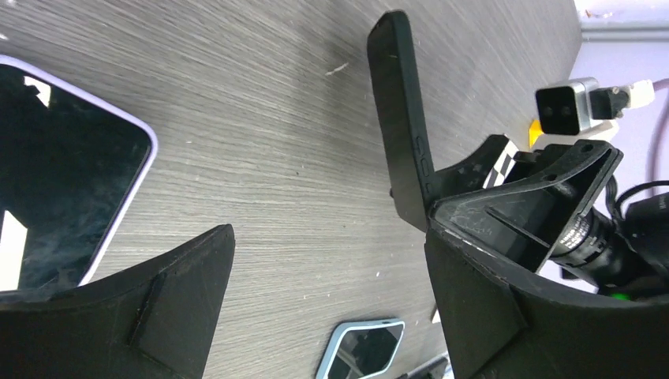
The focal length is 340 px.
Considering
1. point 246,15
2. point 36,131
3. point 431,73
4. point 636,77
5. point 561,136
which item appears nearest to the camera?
point 36,131

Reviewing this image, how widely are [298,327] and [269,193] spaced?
148 millimetres

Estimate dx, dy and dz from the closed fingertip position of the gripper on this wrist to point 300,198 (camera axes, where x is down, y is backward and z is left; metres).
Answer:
(-0.012, -0.128, 0.025)

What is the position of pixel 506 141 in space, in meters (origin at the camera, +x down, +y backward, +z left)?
(-0.043, -0.302, -0.154)

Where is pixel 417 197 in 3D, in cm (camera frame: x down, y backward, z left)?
(0.5, -23.5, -5.7)

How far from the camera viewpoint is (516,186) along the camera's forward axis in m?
0.218

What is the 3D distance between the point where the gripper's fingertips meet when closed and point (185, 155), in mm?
107

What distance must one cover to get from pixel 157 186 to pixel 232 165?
0.157 feet

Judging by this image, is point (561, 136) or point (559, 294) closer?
point (559, 294)

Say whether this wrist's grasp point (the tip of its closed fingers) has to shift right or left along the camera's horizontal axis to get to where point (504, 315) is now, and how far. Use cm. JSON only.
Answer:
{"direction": "right", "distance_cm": 4.3}

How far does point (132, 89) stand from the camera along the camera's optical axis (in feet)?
0.565

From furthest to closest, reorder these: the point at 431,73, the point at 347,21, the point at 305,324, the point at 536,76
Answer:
the point at 536,76 > the point at 431,73 > the point at 305,324 > the point at 347,21

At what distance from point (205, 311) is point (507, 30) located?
0.514 meters

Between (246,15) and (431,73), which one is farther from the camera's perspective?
(431,73)

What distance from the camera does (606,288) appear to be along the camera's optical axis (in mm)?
283

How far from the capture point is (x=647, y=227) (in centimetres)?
24.7

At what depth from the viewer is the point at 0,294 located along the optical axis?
0.151 m

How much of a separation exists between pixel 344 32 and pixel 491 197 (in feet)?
0.528

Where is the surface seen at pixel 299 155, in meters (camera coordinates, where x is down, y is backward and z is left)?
(-0.026, -0.263, 0.027)

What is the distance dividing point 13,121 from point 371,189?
0.268 metres

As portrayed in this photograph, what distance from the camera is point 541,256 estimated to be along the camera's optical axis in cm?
22.0

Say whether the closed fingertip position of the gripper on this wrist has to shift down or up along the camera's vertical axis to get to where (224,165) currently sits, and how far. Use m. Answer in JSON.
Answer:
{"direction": "up", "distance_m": 0.034}

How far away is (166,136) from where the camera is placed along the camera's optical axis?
0.191 meters

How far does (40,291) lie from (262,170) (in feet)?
0.447

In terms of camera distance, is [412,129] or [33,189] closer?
[33,189]

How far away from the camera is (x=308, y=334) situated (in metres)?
0.337

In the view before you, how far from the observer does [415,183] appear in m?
0.233
